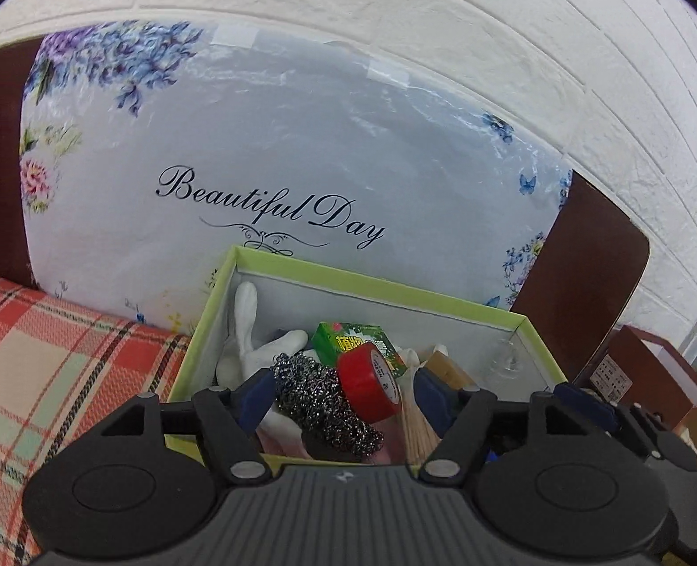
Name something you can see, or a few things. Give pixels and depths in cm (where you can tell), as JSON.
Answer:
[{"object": "floral pillow", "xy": [282, 162], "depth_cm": 20.9}, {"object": "green box", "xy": [304, 270], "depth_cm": 24.6}, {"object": "plaid cloth", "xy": [60, 348]}]

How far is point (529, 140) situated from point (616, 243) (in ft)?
0.579

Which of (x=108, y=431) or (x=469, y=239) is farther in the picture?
(x=469, y=239)

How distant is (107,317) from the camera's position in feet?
0.798

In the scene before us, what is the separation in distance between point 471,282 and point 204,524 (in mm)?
272

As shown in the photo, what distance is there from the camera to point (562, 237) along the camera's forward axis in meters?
0.264

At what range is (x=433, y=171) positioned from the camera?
0.734 ft

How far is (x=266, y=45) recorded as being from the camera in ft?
0.550

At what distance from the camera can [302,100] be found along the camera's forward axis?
0.190 m

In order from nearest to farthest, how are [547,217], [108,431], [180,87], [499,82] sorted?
[108,431], [180,87], [499,82], [547,217]

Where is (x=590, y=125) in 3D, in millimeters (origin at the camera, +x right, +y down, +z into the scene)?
(237, -157, 230)

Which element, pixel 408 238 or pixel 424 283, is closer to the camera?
pixel 408 238

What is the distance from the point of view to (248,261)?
23.8 cm

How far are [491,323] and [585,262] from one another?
5.15 inches

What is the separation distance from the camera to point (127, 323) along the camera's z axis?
249 millimetres

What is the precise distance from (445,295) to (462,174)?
4.00 inches

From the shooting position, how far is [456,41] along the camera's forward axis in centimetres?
19.3

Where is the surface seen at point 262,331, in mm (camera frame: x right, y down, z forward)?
(-72, 40, 267)
